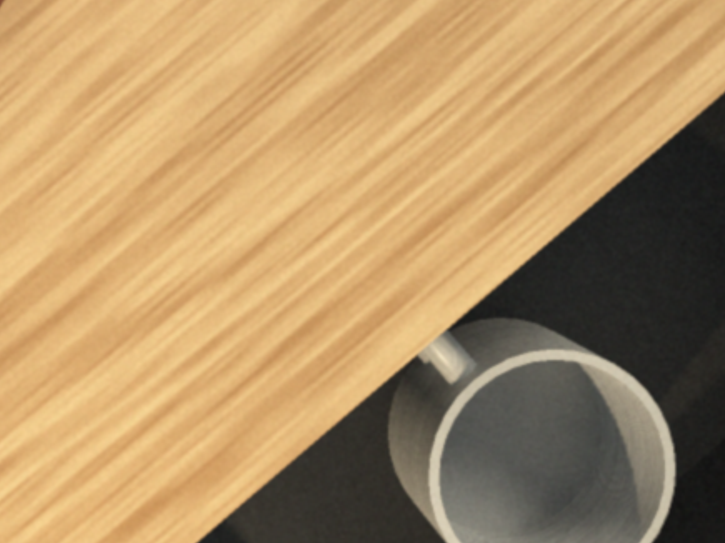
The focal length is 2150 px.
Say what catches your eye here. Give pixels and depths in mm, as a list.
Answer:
- mug [532, 457]: 720 mm

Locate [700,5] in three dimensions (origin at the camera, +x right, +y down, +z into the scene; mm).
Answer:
(88, -69, 557)

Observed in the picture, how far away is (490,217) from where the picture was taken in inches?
21.84

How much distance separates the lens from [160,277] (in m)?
0.544

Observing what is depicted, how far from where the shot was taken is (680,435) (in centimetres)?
73.1

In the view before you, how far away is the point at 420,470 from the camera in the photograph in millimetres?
652

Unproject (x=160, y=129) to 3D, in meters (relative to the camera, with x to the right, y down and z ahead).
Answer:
(-0.051, -0.036, 0.541)

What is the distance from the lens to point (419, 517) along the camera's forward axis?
72.1 cm

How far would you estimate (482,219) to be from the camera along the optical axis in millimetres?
554

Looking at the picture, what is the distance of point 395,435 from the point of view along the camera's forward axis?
0.701m

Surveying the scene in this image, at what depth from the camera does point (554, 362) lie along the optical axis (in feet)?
2.357
